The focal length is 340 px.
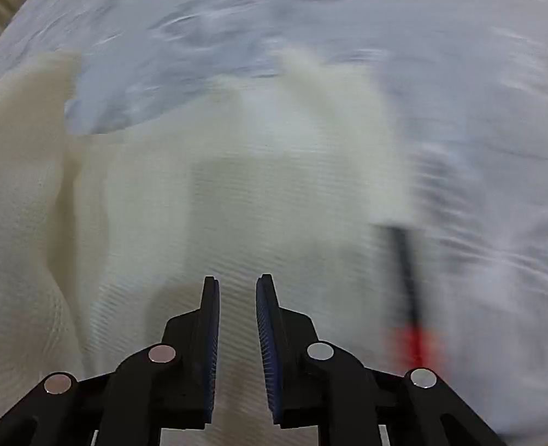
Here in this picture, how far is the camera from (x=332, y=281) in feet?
0.59

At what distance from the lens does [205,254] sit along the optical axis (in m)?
0.19

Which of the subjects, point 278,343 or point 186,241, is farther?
point 186,241

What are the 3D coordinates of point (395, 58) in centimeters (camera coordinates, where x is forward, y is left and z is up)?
(23.7, -10.2, 12.9)

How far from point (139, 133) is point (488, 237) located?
0.26 meters

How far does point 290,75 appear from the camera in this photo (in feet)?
0.85

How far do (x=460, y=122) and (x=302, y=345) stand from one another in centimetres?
19.7

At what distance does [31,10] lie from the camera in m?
0.75

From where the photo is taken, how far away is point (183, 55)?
0.32 meters

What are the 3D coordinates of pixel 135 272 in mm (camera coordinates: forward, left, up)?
(186, 80, -30)

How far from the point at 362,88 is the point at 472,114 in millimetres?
86

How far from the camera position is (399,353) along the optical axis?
0.543 feet

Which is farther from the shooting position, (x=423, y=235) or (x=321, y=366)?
(x=423, y=235)

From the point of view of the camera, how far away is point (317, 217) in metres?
0.19

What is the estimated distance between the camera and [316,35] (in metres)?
0.27

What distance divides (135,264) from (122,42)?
0.35 meters

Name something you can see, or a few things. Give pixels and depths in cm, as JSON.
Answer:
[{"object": "bedspread", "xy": [420, 0], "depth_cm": 25.1}]

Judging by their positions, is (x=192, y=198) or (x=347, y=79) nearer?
(x=192, y=198)
